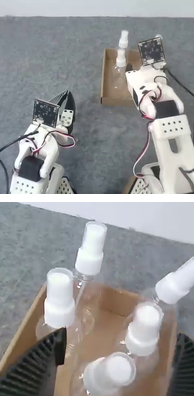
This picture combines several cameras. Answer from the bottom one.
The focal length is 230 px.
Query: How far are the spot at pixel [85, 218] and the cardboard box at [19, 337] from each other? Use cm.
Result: 35.4 cm
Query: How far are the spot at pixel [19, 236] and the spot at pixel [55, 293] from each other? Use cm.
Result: 31.7 cm
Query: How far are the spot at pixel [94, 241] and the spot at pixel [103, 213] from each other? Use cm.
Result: 30.7 cm
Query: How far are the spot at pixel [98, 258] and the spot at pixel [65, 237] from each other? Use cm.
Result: 24.9 cm
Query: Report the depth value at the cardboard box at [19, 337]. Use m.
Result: 0.269 m
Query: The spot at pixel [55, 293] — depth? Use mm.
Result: 195 mm
